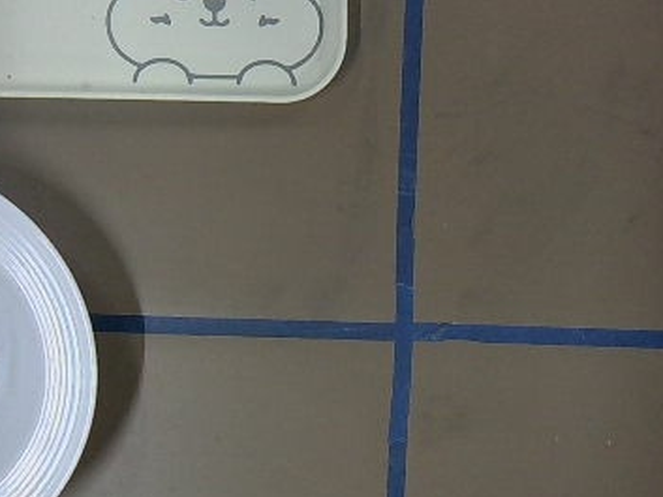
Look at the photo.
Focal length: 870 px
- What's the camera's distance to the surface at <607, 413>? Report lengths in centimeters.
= 48.2
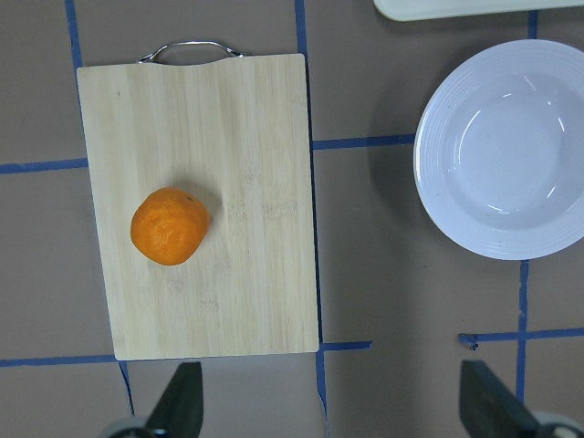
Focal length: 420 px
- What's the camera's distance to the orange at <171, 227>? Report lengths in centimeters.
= 41.0
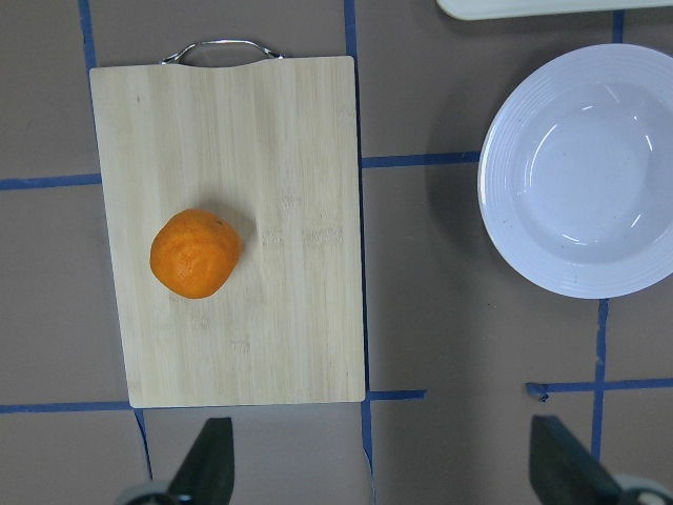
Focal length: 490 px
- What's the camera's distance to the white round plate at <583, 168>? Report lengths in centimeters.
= 45.7
